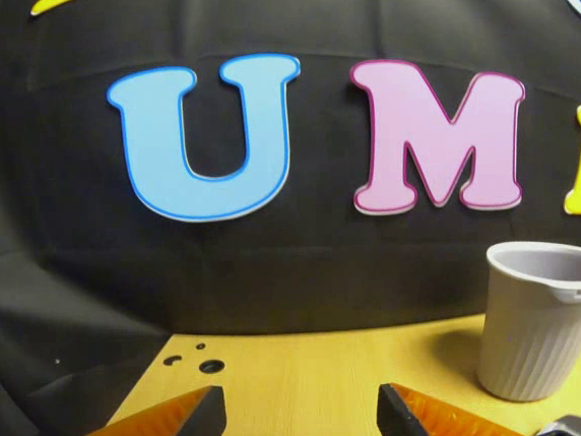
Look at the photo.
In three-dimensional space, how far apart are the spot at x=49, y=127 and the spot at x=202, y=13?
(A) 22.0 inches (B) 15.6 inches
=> (B) 15.6 inches
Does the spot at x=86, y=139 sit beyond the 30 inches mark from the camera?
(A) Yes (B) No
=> (B) No
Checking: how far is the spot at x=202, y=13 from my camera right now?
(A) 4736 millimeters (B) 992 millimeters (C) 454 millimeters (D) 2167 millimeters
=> (C) 454 millimeters
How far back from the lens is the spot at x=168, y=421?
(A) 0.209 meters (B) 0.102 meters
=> (B) 0.102 meters
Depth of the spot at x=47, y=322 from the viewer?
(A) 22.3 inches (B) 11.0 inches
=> (A) 22.3 inches
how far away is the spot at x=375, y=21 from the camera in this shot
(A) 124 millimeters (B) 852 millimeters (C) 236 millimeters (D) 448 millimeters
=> (D) 448 millimeters
